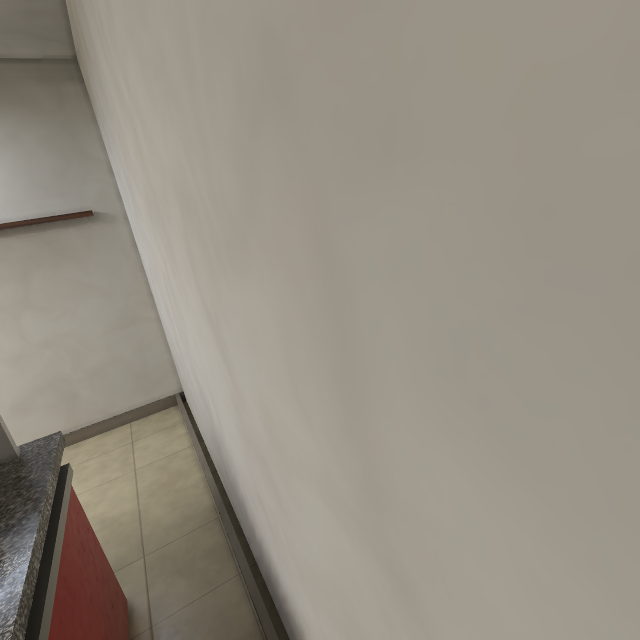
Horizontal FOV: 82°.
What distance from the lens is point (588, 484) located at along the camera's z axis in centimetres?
16.6

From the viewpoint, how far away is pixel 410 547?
340mm

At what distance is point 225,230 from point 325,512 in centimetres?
45.7

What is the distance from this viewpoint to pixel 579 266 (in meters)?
0.143

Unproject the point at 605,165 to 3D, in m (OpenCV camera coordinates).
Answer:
(0.098, -0.053, 0.126)

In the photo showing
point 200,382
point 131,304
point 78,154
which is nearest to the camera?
point 200,382

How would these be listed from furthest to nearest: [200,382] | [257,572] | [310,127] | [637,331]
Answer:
[257,572]
[200,382]
[310,127]
[637,331]

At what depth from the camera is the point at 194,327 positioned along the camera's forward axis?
1316 millimetres

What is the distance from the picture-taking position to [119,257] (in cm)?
329.1

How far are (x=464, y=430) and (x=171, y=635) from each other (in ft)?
7.279

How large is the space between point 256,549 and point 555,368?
1997 millimetres

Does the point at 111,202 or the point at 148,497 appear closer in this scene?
the point at 148,497

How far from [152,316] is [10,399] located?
4.308 feet

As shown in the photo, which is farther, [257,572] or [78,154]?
[78,154]

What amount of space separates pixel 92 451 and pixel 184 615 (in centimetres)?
201.1

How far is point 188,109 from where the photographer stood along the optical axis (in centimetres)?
55.6

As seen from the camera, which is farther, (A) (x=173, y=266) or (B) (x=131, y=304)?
(B) (x=131, y=304)

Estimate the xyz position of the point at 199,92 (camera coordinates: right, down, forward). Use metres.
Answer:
(-0.160, -0.301, 0.486)

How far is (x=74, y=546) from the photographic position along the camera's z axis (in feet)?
4.812

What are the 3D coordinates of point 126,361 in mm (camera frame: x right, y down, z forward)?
(-1849, 397, 3509)

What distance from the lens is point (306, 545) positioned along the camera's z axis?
2.427ft

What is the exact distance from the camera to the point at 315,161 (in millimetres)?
287

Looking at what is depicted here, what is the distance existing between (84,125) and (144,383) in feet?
7.564
